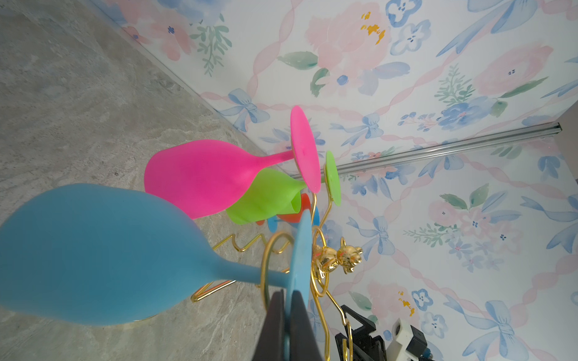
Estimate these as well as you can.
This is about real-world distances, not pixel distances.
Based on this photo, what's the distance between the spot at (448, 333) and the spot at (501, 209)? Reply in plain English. Measured point to point, the spot at (448, 333) and the spot at (501, 209) are 42.4 cm apart.
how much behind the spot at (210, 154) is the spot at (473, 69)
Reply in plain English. The front-to-back separation from the spot at (210, 154) back to the spot at (473, 69) is 31.3 cm.
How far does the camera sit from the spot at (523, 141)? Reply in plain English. Looking through the camera, the spot at (523, 141) is about 75.0 cm away.
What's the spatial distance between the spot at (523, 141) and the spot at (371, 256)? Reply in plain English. The distance of the spot at (523, 141) from the spot at (371, 256) is about 65.1 cm.
